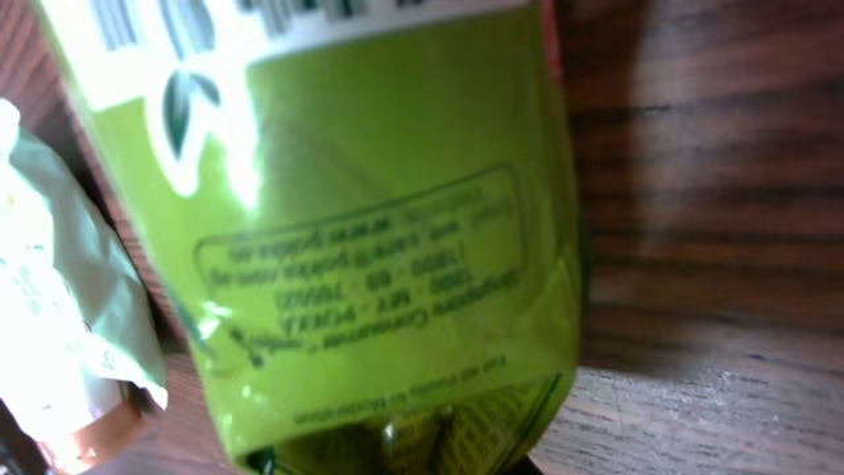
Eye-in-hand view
vertical end effector jog to the green packet in wrist frame (millimeters; positive means up): 61
L/R offset from the gripper to the green packet (millimeters; positive means left): 10
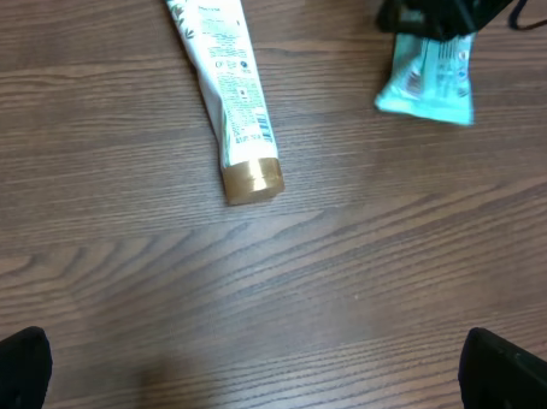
vertical end effector jog to the tube located at (x=207, y=13) in wrist frame (millimeters; count up as positive): 78
L/R offset from the gripper to the tube located at (x=207, y=13) (millimeters; count left as positive): 35
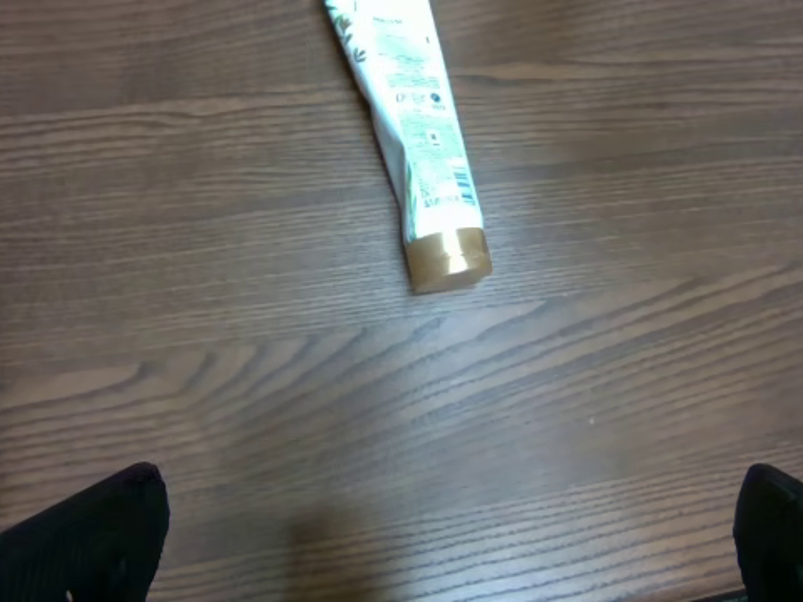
vertical end effector jog to the tube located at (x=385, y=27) in wrist frame (millimeters; use signs: + is up): 78
L/R offset from the gripper to the tube (millimeters; positive means left): 35
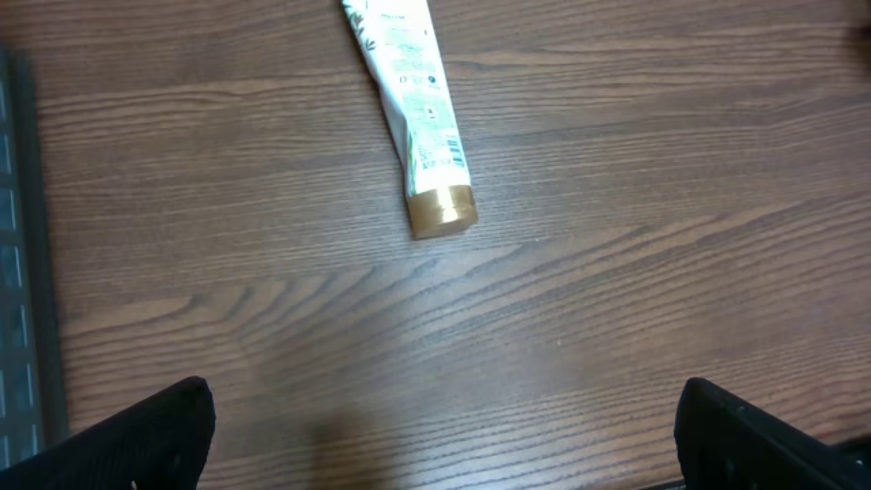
vertical end effector jog to the tube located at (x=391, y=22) in wrist frame (millimeters; positive means up): 78
L/R offset from the gripper to the tube (millimeters; use signs: + is left): 35
